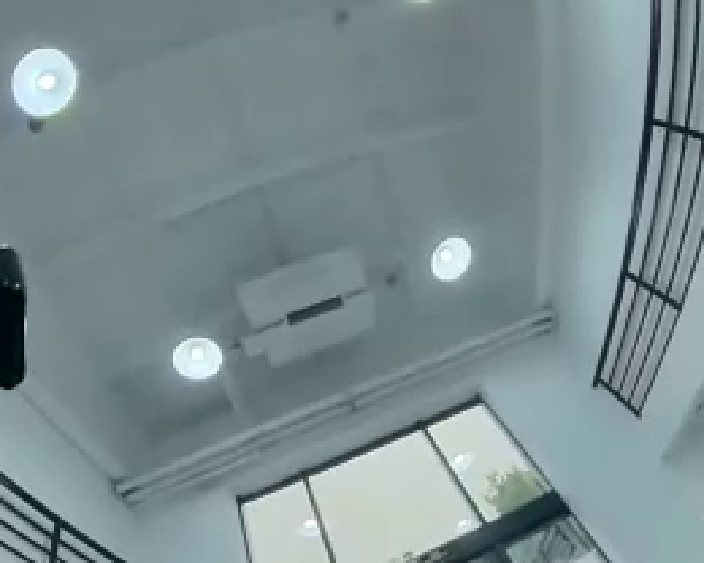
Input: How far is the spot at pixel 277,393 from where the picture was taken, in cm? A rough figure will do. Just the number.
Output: 568
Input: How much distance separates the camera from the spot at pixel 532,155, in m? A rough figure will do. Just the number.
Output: 4.71
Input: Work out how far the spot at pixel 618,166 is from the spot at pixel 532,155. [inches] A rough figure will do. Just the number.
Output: 47
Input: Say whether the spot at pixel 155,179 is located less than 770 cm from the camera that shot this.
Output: Yes
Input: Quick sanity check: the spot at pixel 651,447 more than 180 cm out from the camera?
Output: Yes
